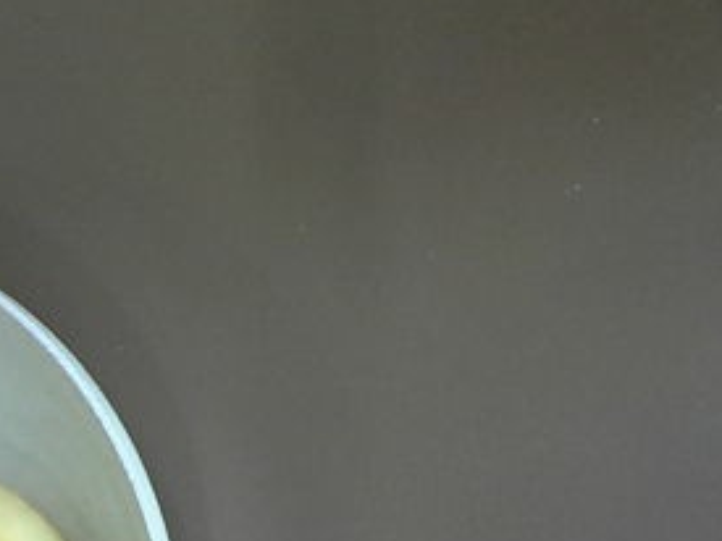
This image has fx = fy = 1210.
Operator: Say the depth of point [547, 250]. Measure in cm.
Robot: 28
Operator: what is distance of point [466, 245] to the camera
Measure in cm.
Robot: 29
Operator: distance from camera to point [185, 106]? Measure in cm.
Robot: 31
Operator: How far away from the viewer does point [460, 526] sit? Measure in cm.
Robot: 29
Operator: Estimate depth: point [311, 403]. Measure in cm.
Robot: 30
